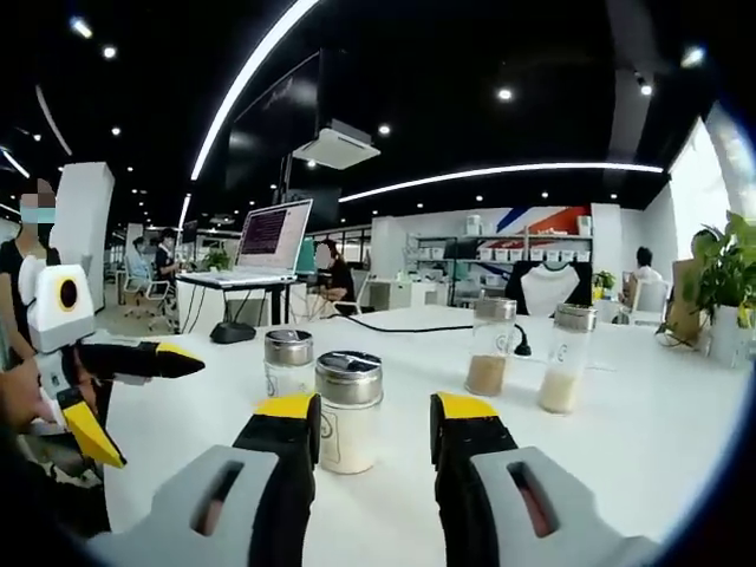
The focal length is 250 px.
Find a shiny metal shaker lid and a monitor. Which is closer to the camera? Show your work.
Shiny metal shaker lid: at (347, 375), depth ≈ 13.6 cm
Monitor: at (274, 229), depth ≈ 76.0 cm
Compare the depths: 13.6 < 76.0
Closer to the camera: shiny metal shaker lid
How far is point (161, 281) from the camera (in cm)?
236.4
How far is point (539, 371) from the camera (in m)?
0.322
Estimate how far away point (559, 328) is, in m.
0.211
